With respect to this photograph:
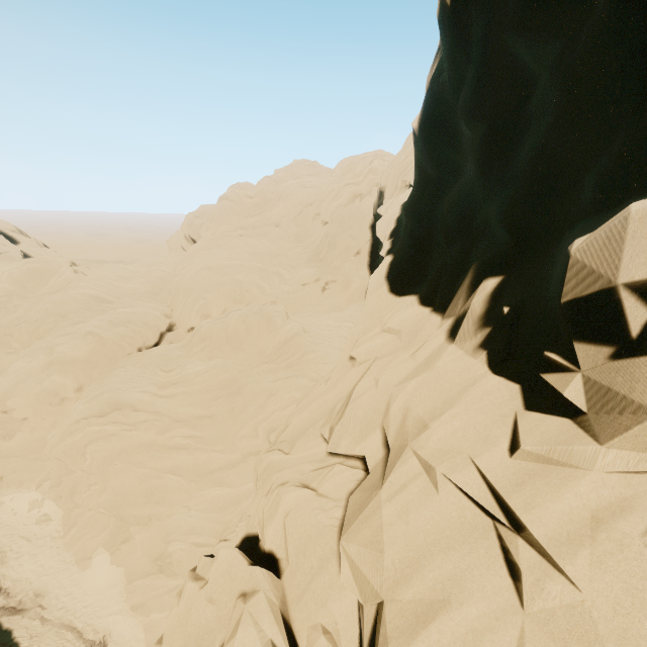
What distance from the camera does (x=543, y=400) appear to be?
13.6ft

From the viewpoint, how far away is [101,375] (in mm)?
25188

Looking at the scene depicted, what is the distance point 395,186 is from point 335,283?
1255 centimetres

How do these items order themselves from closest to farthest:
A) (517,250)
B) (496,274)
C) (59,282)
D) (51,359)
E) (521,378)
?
(521,378)
(517,250)
(496,274)
(51,359)
(59,282)

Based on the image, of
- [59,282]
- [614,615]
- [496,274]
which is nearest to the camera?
[614,615]

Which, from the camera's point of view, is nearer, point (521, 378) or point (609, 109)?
point (609, 109)

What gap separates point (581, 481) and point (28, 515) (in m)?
35.1

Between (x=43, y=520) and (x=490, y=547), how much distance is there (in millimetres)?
32695

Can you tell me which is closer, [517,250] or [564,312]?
[564,312]

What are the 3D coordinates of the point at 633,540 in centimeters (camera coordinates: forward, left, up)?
(275, -263, -184)

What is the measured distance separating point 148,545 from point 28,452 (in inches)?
639

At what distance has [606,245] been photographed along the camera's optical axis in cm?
292

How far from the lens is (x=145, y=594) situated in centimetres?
1886

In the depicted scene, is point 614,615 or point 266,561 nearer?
point 614,615

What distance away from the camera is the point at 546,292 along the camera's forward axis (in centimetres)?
416

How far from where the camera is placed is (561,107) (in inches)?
156

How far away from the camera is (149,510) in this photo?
65.6ft

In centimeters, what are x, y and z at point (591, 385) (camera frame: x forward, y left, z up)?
(336, -279, -65)

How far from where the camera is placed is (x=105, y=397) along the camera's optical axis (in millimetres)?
22203

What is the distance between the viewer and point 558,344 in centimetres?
377

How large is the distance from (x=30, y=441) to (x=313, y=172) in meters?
42.6

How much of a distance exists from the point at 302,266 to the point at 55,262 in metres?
27.3

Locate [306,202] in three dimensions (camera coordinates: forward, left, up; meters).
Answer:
(35.53, 1.83, 13.27)
